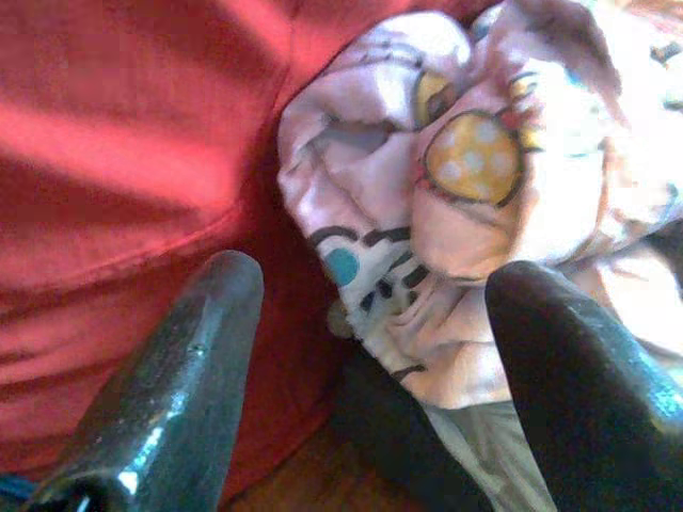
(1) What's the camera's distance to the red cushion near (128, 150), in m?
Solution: About 0.208 m from the camera.
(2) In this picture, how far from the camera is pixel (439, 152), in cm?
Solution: 27.5 cm from the camera.
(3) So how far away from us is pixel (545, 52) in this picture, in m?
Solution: The camera is 0.291 m from pixel (545, 52).
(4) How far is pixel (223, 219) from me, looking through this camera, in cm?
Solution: Roughly 30.7 cm.
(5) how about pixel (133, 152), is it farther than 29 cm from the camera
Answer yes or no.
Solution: No
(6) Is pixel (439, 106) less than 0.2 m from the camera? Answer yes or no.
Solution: No
